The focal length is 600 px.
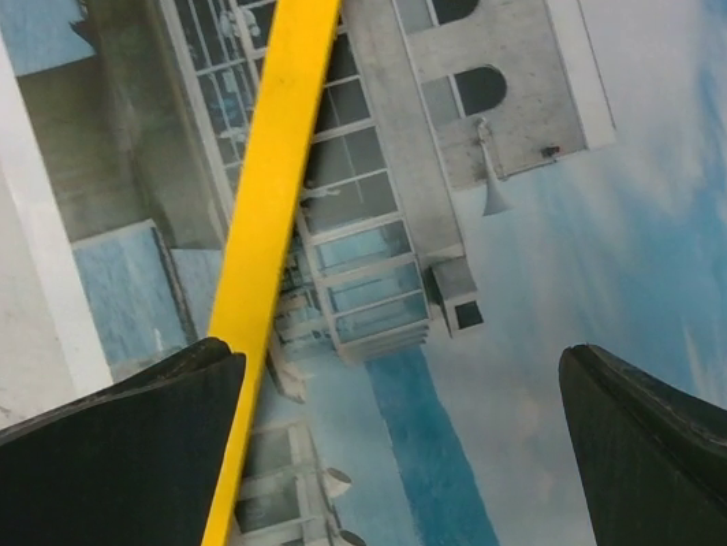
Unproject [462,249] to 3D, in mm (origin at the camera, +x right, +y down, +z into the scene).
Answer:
(38, -9, 226)

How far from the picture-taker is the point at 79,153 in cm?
23.3

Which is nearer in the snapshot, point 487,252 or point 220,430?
point 220,430

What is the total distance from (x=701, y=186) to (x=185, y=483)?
206 millimetres

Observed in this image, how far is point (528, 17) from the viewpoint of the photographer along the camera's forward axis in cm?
21.9

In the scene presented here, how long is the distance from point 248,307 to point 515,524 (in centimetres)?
13.4

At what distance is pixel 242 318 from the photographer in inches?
8.17

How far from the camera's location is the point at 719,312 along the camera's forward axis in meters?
0.218

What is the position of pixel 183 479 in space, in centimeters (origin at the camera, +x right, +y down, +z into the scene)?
(-3.4, 4.0, 11.6)

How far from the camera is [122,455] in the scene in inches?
3.62

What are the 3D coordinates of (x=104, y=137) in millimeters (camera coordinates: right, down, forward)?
(-98, -51, 232)

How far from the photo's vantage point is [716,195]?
0.217m

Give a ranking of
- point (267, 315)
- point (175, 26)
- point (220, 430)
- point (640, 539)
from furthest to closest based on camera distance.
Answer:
point (175, 26) → point (267, 315) → point (220, 430) → point (640, 539)

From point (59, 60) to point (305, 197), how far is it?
106 millimetres

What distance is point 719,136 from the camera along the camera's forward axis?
0.215 metres

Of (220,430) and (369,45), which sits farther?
(369,45)

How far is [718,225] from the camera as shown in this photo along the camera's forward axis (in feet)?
0.712

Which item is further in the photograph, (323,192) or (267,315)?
(323,192)

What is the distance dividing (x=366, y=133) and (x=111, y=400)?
15.2 cm

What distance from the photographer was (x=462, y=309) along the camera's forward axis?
22.7 centimetres

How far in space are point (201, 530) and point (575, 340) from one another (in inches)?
6.06

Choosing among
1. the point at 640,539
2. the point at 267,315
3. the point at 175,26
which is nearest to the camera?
the point at 640,539

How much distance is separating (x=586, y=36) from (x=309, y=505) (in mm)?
210
